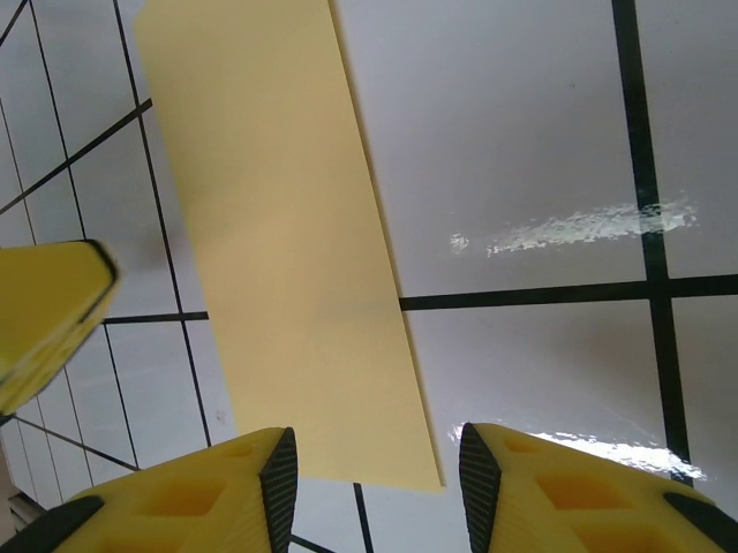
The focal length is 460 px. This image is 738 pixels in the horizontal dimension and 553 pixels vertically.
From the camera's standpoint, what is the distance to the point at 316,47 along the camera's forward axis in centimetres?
14.0

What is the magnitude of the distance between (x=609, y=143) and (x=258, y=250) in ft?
0.405

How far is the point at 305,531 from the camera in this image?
0.189 m

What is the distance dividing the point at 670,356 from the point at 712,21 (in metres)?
0.064

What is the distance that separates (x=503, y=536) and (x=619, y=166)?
0.075m

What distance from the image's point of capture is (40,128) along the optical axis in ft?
0.968

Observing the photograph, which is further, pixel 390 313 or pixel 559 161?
pixel 390 313

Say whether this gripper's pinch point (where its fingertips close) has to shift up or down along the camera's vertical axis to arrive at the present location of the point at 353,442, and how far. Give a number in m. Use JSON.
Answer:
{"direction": "down", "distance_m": 0.023}

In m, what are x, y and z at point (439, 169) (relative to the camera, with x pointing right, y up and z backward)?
(0.019, 0.030, -0.121)

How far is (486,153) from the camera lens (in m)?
0.112

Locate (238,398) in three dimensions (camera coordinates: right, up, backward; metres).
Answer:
(-0.058, -0.052, -0.203)

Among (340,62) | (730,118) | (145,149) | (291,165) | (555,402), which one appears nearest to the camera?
(730,118)

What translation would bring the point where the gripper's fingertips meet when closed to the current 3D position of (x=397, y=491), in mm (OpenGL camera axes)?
(8, -36, -59)

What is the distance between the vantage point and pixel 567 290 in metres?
0.106

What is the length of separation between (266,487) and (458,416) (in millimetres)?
73

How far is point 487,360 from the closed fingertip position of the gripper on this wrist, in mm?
44

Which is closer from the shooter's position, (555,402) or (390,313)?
(555,402)

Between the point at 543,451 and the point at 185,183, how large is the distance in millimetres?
180

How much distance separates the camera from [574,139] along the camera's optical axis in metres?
0.099

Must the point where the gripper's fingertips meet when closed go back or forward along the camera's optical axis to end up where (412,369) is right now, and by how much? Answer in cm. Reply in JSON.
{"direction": "forward", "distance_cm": 4.6}

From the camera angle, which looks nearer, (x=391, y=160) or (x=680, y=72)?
(x=680, y=72)

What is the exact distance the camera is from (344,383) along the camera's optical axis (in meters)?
0.158

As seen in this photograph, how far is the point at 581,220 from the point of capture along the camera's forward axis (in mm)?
102

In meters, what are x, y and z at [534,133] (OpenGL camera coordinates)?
(0.038, 0.034, -0.104)

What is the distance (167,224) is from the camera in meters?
0.215

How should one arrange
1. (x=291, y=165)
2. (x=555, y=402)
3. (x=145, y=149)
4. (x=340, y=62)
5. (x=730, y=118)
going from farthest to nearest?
(x=145, y=149) → (x=291, y=165) → (x=340, y=62) → (x=555, y=402) → (x=730, y=118)

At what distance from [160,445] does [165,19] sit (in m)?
0.223
